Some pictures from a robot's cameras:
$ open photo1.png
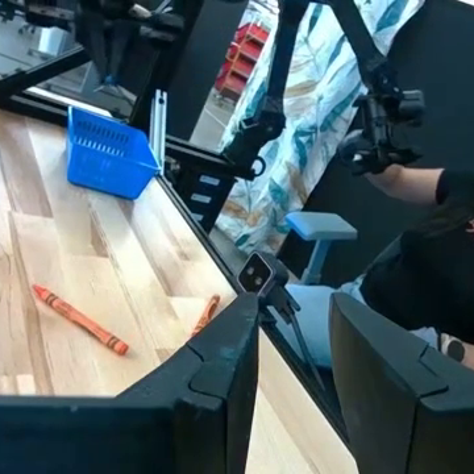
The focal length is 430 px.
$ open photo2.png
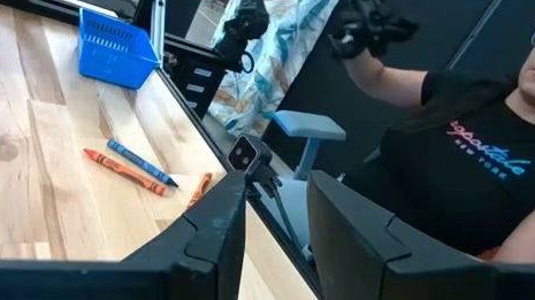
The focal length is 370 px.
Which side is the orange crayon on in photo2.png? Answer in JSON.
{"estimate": "left"}
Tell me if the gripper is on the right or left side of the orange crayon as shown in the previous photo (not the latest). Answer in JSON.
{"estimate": "right"}
